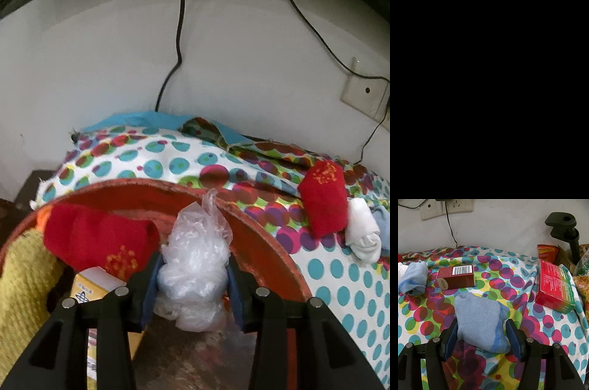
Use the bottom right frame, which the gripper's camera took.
Between the rolled blue sock near 414,278 and the light blue sock near 478,320, the one that lies farther from the camera is the rolled blue sock.
The distance between the lens and the dark red MARUBI box near 455,276 is 13.9 cm.
In the real scene, the rolled blue sock near 414,278 and the light blue sock near 478,320 are separated by 12.6 cm, point to point.
From the lens, the larger red box near 555,286 is about 14.1 cm away.
The estimated distance from the larger red box near 555,286 to the dark red MARUBI box near 455,276 is 16.1 cm.
The z-distance from the camera to the spot at 403,293 is 10.7 cm.
The distance between the lens and the spot at 453,290 is 15.6 cm.
